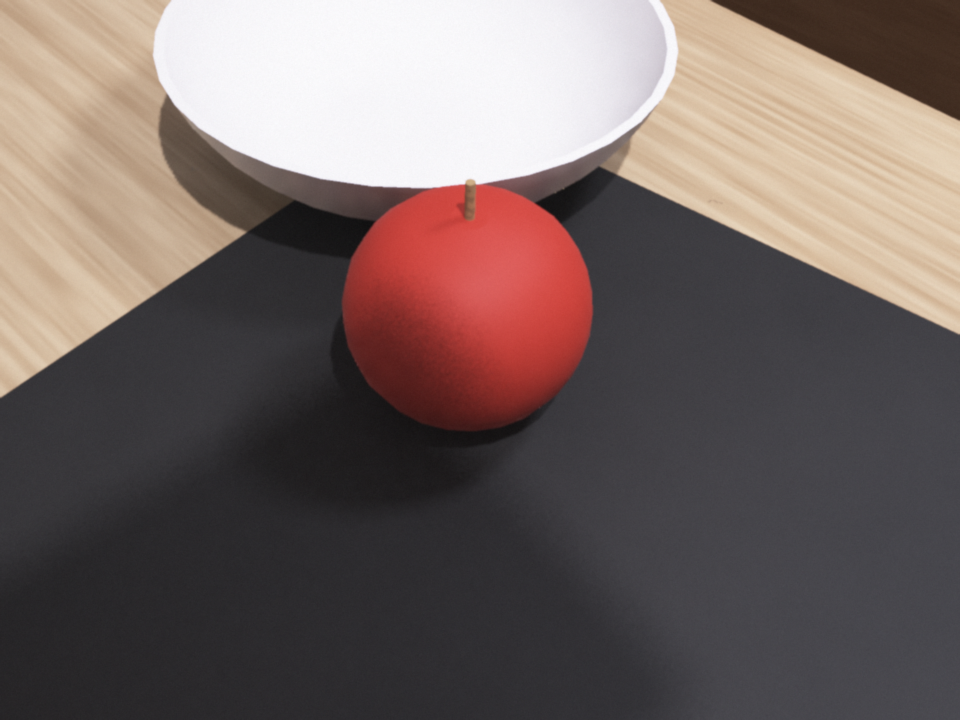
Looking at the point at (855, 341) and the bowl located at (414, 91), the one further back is the bowl located at (414, 91).
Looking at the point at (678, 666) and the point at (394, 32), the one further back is the point at (394, 32).
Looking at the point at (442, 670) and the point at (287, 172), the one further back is the point at (287, 172).
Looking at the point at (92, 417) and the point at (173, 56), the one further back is the point at (173, 56).
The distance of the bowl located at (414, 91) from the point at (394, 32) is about 1.1 in.
